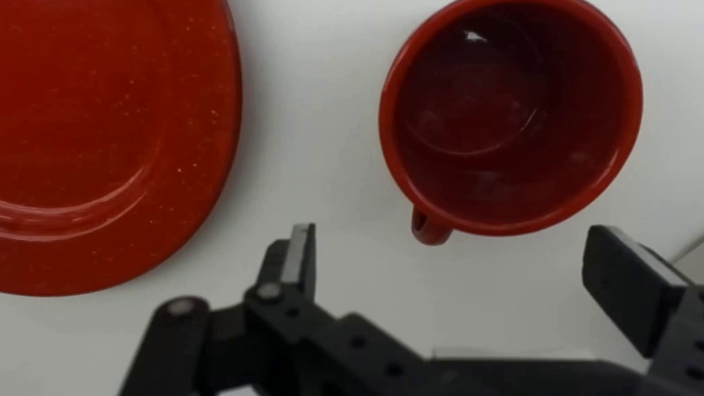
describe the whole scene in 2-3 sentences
An empty red cup with its handle pointing towards the gripper sits on a white surface. To its left is a shiny red plate, partly cut off by the frame. Black gripper parts cover the bottom and reach up the right side.

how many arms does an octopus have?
Eight

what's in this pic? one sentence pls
A wrist-camera view of tableware on a white surface, with a red plate on the left, a red cup on the right and black gripper fingers in the foreground.

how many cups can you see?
Just one

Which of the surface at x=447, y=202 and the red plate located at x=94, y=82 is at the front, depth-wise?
the surface at x=447, y=202

